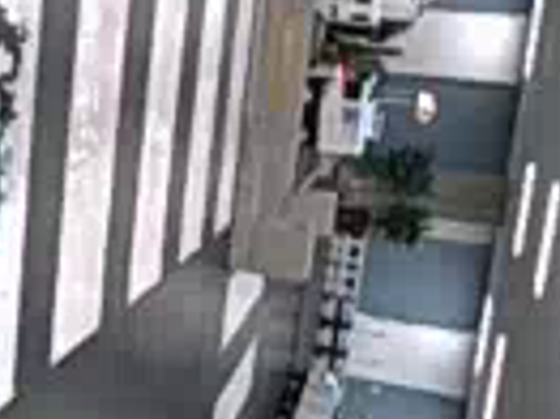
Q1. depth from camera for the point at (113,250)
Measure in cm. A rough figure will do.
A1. 378

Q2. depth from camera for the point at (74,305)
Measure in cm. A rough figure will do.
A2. 337

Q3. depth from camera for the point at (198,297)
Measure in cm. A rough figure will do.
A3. 576

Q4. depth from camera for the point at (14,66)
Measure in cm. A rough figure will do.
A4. 255

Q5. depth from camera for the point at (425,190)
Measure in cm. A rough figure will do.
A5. 1476

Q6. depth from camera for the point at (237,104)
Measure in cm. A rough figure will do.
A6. 611

